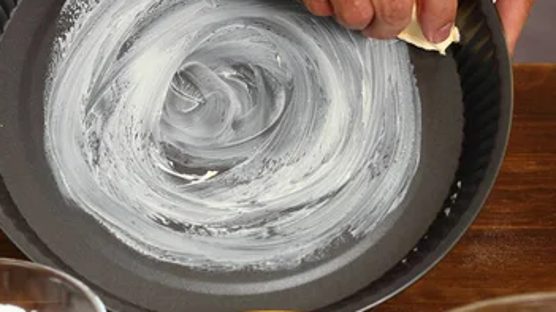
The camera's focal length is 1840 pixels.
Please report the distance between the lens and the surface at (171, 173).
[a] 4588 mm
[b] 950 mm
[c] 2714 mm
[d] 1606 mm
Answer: [b] 950 mm
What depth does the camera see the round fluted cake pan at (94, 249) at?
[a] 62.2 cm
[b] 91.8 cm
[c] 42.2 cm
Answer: [b] 91.8 cm
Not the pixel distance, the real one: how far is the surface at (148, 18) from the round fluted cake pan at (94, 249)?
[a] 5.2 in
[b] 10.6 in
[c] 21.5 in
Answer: [a] 5.2 in
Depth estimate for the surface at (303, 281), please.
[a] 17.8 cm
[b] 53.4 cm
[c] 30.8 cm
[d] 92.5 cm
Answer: [d] 92.5 cm
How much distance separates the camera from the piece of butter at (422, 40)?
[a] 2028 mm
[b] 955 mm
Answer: [b] 955 mm
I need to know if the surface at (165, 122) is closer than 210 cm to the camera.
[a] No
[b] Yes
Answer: [b] Yes
